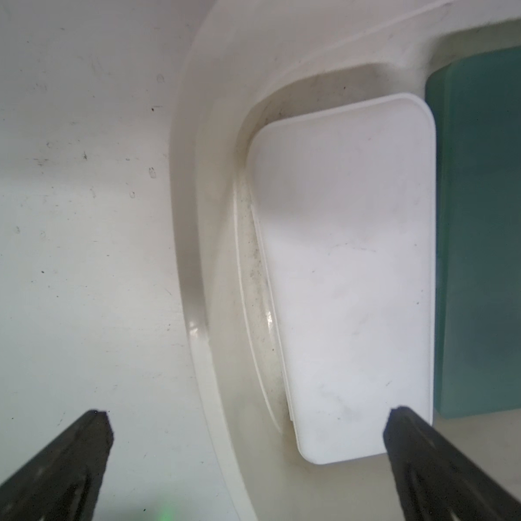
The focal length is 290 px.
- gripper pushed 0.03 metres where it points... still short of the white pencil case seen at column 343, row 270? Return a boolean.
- true
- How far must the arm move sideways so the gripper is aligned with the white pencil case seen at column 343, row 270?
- right by 1.9 inches
